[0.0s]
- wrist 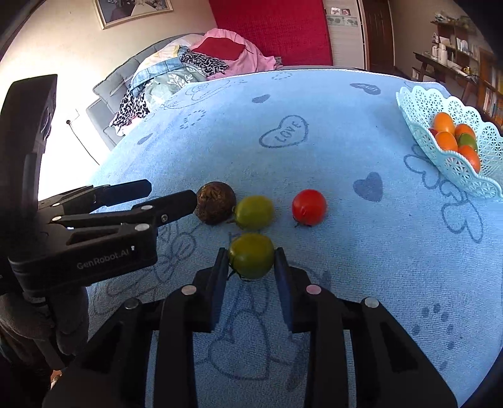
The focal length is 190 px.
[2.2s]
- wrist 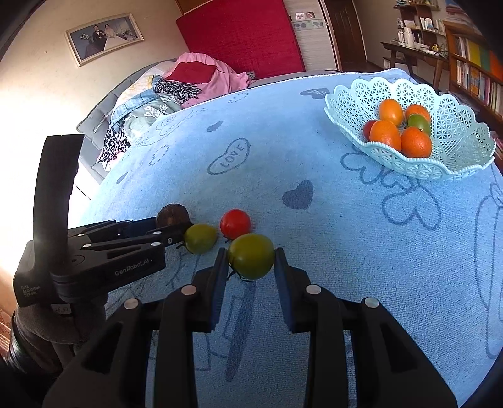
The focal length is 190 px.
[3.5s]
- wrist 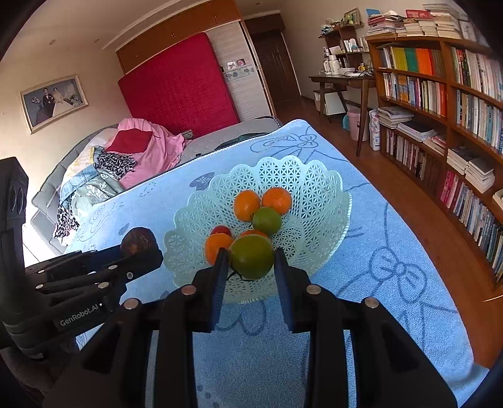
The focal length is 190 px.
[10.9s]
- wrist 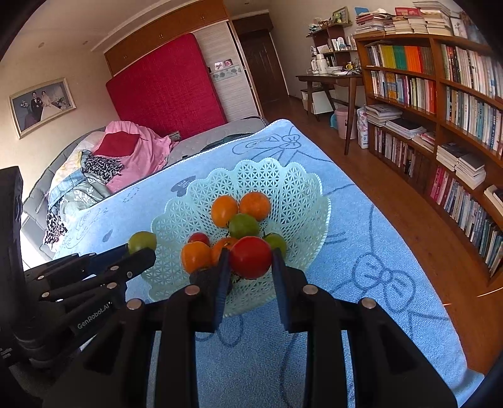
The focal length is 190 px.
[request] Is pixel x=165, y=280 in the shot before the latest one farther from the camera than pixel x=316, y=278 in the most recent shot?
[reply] Yes.
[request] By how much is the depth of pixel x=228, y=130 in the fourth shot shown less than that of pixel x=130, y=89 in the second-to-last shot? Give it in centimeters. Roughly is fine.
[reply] 58 centimeters.
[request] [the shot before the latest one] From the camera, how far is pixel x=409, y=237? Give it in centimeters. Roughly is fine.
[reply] ~17 centimeters.
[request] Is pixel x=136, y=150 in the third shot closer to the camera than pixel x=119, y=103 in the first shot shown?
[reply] No.
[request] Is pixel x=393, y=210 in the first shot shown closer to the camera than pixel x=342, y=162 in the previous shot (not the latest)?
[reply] Yes.
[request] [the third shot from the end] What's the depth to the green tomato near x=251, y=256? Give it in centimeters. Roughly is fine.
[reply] ~11 centimeters.
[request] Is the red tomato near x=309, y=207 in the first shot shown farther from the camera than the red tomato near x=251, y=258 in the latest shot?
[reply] Yes.
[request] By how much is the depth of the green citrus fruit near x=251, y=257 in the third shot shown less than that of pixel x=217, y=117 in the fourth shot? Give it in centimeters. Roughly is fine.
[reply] 269 centimeters.
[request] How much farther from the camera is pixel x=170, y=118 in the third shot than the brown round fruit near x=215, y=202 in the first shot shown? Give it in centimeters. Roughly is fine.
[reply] 265 centimeters.
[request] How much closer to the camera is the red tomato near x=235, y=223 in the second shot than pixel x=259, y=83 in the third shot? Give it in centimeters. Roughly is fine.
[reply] 270 centimeters.
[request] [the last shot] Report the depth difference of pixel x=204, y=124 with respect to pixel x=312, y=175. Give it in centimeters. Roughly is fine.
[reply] ~264 centimeters.
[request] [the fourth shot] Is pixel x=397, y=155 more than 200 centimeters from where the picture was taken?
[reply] No.
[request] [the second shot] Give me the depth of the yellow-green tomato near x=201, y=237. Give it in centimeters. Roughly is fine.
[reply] ~17 centimeters.
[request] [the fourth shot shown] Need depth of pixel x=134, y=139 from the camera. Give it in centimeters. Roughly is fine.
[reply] ~165 centimeters.
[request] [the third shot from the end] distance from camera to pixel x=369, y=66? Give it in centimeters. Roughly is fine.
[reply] ~282 centimeters.
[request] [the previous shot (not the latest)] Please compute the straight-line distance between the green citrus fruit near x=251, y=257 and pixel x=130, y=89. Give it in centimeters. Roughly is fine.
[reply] ~378 centimeters.
